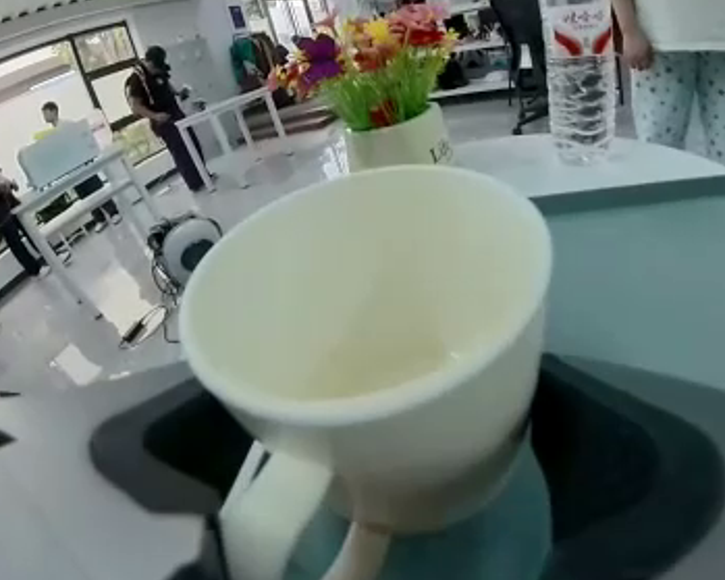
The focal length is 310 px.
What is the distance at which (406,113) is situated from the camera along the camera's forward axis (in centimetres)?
27.0

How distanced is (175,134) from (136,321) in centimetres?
189.6

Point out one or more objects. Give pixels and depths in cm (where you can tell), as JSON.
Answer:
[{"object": "cream cup", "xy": [379, 327], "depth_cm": 11.4}, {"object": "clear water bottle", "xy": [578, 57]}]

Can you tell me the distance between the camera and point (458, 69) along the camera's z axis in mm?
2716

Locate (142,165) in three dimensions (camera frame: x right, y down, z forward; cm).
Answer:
(-293.4, -146.5, 346.2)

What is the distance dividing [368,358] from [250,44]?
5423mm

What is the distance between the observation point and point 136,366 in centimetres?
131.4

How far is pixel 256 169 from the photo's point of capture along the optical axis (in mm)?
2920

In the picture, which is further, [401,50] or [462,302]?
[401,50]

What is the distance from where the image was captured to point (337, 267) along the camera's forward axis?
0.343ft

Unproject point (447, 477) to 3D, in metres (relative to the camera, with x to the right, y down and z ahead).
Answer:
(0.018, 0.042, 0.067)

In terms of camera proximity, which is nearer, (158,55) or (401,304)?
(401,304)

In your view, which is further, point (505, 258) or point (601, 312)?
point (601, 312)

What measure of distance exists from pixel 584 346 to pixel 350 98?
261mm

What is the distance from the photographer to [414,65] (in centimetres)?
22.6

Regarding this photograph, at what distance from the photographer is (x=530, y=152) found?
29.9 centimetres

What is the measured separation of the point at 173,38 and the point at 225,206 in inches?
128.12

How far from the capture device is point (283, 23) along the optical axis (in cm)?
390.1
